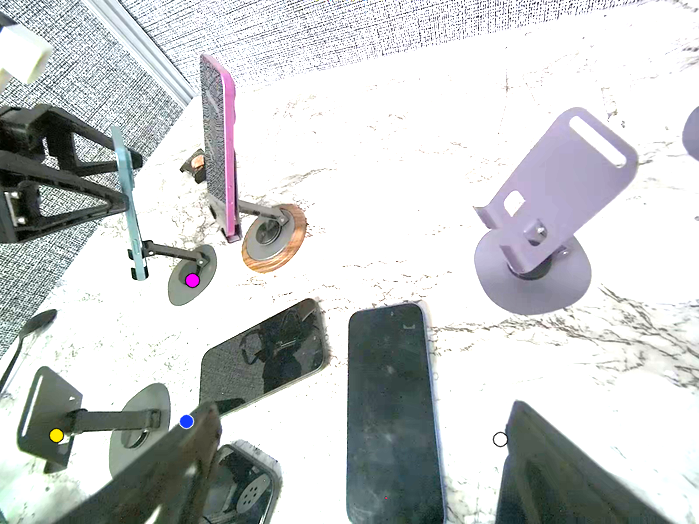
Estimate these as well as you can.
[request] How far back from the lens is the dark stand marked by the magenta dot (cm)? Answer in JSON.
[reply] {"value_cm": 43}
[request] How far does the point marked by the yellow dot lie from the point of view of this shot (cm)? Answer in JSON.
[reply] {"value_cm": 26}
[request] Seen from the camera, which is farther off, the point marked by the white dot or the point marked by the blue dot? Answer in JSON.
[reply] {"value": "point marked by the white dot"}
